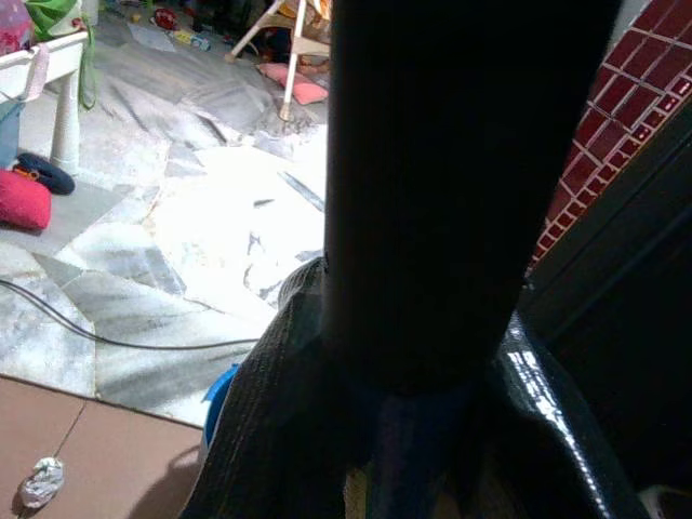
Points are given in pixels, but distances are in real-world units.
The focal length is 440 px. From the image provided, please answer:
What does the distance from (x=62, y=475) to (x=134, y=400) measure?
0.169 m

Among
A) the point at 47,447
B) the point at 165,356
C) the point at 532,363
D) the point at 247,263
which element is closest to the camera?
the point at 532,363

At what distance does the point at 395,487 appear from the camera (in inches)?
2.61

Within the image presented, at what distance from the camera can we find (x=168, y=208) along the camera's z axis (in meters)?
1.356

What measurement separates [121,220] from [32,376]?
0.517 metres

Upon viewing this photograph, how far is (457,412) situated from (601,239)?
669 millimetres

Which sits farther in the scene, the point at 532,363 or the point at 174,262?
the point at 174,262

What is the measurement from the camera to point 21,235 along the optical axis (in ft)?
3.469

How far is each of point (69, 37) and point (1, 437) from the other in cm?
86.5

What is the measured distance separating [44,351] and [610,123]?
1.086 metres

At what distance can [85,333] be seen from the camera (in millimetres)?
948

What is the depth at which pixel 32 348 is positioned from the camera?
881 millimetres

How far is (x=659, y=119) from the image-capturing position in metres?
0.529

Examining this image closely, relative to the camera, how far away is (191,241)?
129.4 cm

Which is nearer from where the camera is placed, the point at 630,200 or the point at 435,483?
the point at 435,483

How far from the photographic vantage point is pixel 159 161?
1.515 m

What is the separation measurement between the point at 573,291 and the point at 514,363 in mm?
712

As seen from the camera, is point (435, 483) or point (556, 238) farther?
point (556, 238)

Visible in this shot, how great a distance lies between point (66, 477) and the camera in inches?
29.81

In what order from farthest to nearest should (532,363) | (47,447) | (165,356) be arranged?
(165,356)
(47,447)
(532,363)

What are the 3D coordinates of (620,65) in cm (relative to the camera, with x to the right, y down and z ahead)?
(37.5, -26.1, 60.3)

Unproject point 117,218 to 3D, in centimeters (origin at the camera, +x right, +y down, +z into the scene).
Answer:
(-65.1, -10.1, 123.2)

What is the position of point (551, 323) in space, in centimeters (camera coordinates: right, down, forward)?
(34.0, 11.5, 72.8)
